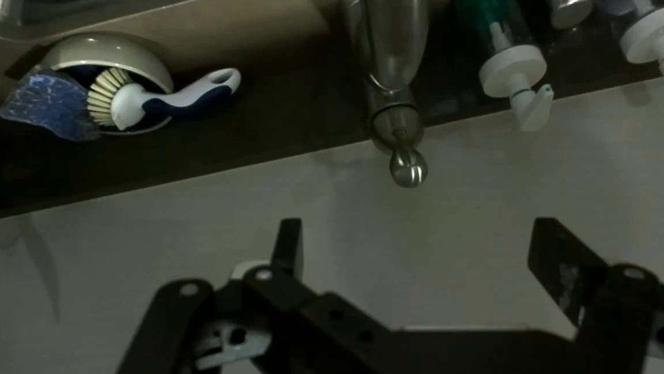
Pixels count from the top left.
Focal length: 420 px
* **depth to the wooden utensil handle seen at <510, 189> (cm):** not in view
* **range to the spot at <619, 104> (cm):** 45.9
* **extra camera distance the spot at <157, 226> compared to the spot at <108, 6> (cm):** 7.9
